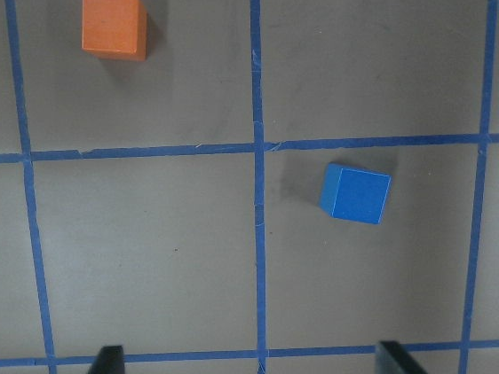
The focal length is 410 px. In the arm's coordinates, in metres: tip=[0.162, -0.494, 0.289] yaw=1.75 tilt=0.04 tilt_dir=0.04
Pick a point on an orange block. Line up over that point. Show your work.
Orange block: pixel (113, 17)
Going straight down, the gripper lands at: (229, 222)
Gap right in the image ≈ -0.102 m
Gap up in the image ≈ 0.198 m
Image right, in the arm's axes = (cos(yaw), sin(yaw)) = (cos(1.75), sin(1.75)) = (-0.178, 0.984)
Image up, in the arm's axes = (-sin(yaw), cos(yaw)) = (-0.984, -0.178)
Move = gap right * image right + gap up * image up = -0.102 * (-0.178, 0.984) + 0.198 * (-0.984, -0.178) = (-0.177, -0.136) m
Target = tip + move = (0.162, -0.494) + (-0.177, -0.136) = (-0.015, -0.630) m
Length of the move = sqrt((-0.177)^2 + (-0.136)^2) = 0.223 m
Lined up before the move (within 0.02 m)? 0.223 >= 0.02, so no
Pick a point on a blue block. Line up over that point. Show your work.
Blue block: pixel (353, 192)
Going straight down, the gripper lands at: (229, 222)
Gap right in the image ≈ 0.117 m
Gap up in the image ≈ 0.037 m
Image right, in the arm's axes = (cos(yaw), sin(yaw)) = (cos(1.75), sin(1.75)) = (-0.178, 0.984)
Image up, in the arm's axes = (-sin(yaw), cos(yaw)) = (-0.984, -0.178)
Move = gap right * image right + gap up * image up = 0.117 * (-0.178, 0.984) + 0.037 * (-0.984, -0.178) = (-0.057, 0.109) m
Target = tip + move = (0.162, -0.494) + (-0.057, 0.109) = (0.105, -0.385) m
Length of the move = sqrt((-0.057)^2 + 0.109^2) = 0.123 m
Lined up before the move (within 0.02 m)? 0.123 >= 0.02, so no
